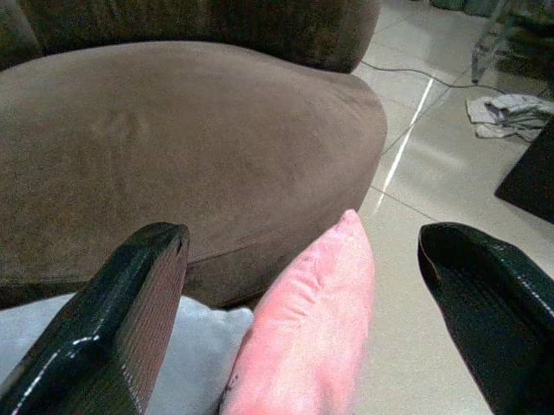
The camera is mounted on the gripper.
### The point at (314, 142) to the pink pillow at pixel (312, 328), how far? Answer in m. Leave out the unit.
0.248

### The point at (16, 353) or the point at (365, 140), farther from camera?
point at (365, 140)

### Camera distance of the pink pillow at pixel (312, 328)? Answer in m. Leave out the unit.
0.321

### Report the point-to-point distance between the point at (365, 140) and the point at (16, 353). Answer in m. Leave out the unit.
0.464

### What's the depth of the point at (232, 224) in this frame? Answer in m. Leave out the unit.
0.388

### Under 1 m from the camera, the point at (295, 208)? True or false?
True.

### depth check: the point at (216, 387) beyond the point at (314, 142)? True or false?
False.

